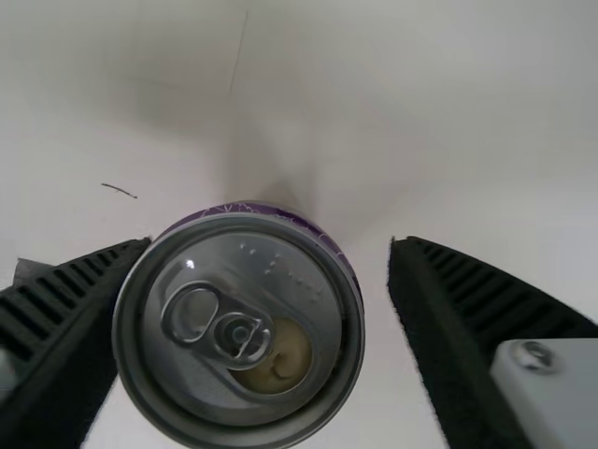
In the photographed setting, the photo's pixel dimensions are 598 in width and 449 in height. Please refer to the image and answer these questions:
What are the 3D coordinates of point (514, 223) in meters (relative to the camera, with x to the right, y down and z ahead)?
(0.139, -0.001, 0.236)

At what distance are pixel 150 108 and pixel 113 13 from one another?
0.060 metres

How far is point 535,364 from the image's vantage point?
0.062 metres

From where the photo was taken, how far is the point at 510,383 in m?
0.061

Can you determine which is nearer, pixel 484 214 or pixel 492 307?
pixel 492 307

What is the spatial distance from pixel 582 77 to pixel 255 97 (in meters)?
0.208

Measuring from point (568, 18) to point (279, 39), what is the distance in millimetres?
182

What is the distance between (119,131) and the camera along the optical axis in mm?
222

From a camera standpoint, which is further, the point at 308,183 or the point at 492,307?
the point at 308,183

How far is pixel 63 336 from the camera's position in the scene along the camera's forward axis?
0.075m

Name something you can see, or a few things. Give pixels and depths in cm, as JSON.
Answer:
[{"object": "purple can", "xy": [239, 322], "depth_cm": 8.6}]

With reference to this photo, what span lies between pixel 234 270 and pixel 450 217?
0.183 metres

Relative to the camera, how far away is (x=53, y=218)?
8.84 inches

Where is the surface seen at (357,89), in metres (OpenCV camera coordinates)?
(0.036, -0.083, 0.226)

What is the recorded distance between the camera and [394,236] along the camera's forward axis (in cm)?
23.3

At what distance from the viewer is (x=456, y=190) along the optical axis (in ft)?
0.764

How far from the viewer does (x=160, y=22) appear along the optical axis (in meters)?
0.218
